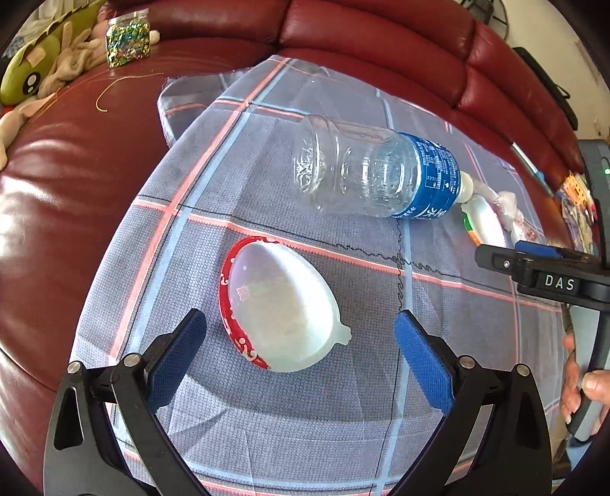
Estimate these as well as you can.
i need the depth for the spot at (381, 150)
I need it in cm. Roughly 12 centimeters from the viewpoint.
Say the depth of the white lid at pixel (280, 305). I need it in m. Its depth is about 0.13 meters.
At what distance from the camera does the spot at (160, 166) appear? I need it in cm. Estimated at 16 centimeters.
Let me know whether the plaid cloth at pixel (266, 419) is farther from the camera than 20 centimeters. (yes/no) No
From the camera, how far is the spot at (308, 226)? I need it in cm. Its depth is about 16 centimeters.
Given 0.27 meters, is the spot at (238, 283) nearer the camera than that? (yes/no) Yes
